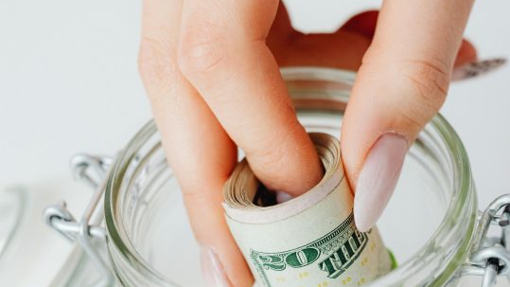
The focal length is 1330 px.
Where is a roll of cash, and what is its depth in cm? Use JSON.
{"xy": [303, 235], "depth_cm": 31.9}
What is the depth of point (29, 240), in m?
0.404
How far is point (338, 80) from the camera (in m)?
0.385
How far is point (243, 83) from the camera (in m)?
0.324
